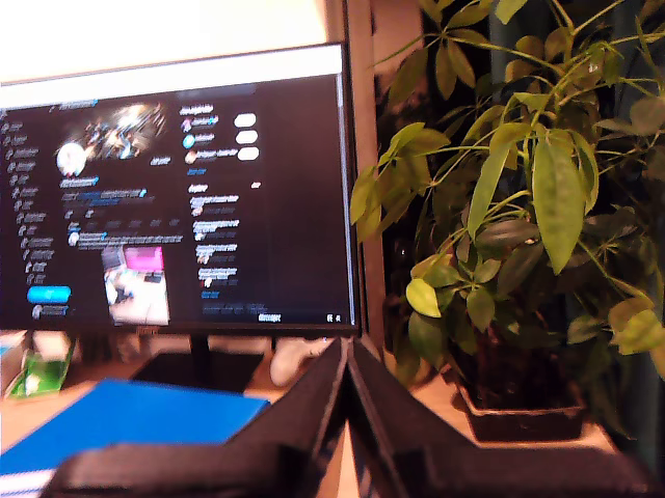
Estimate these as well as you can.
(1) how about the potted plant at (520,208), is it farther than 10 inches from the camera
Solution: Yes.
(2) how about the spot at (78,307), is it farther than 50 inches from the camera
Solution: No.
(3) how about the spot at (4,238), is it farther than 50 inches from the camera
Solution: No.
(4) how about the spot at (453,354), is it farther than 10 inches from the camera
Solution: Yes.
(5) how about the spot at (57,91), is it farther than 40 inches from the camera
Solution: No.
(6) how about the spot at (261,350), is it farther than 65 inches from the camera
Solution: No.
